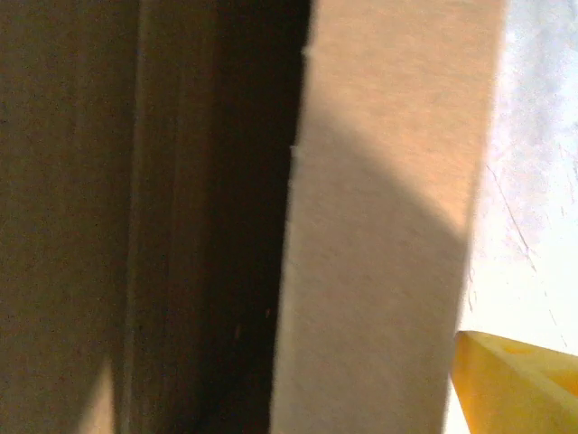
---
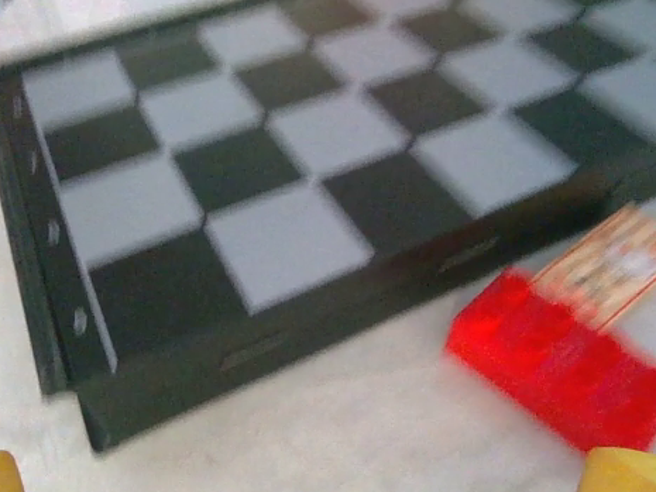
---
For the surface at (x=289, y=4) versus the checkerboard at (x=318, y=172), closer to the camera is the checkerboard at (x=318, y=172).
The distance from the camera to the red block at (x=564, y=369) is 16.6 cm.
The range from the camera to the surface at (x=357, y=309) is 17.9 cm.
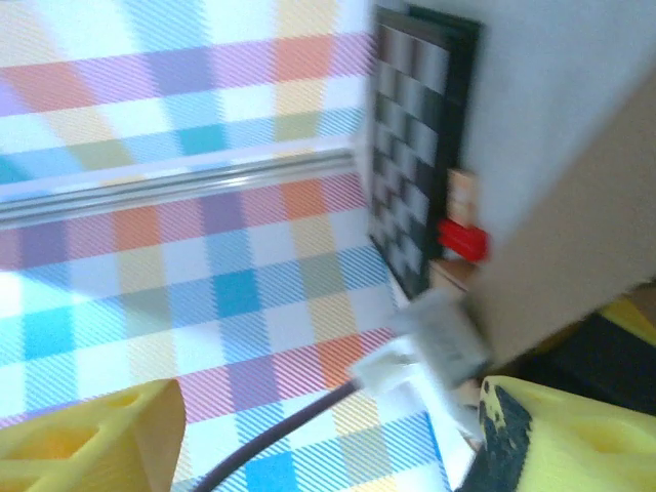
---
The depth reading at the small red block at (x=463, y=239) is 44.8 cm.
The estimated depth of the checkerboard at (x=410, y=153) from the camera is 48.8 cm.
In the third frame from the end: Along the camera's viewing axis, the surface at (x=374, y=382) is 6.8 cm out.
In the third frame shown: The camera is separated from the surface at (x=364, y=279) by 83.8 cm.
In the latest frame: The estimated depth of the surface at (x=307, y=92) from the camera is 67.7 cm.
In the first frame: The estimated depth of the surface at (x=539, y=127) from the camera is 19.2 cm.
